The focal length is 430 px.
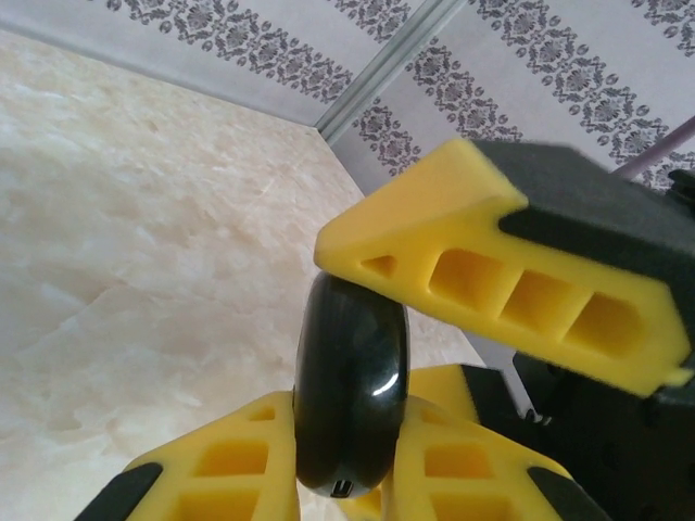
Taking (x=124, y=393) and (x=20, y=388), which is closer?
(x=20, y=388)

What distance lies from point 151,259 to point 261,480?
28.1 cm

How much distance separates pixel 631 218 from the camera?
0.201 ft

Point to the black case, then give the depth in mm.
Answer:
(350, 358), 72 mm

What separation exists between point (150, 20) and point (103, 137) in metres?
0.181

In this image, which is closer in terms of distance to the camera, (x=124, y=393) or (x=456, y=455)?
(x=456, y=455)

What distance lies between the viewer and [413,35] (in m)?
0.699

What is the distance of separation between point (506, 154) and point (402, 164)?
69.4 cm

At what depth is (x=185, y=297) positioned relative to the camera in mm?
310

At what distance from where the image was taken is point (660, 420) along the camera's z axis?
0.091m

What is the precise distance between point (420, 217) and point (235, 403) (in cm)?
25.1

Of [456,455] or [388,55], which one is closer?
[456,455]

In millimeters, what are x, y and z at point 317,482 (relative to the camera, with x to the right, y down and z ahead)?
(-4, 40, 77)

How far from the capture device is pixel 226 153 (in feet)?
1.563

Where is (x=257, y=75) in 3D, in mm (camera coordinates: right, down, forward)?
(-117, -268, 603)

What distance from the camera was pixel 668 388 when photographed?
0.067m

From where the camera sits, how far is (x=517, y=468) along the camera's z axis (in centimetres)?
6.3

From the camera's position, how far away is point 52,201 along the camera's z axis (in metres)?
0.280
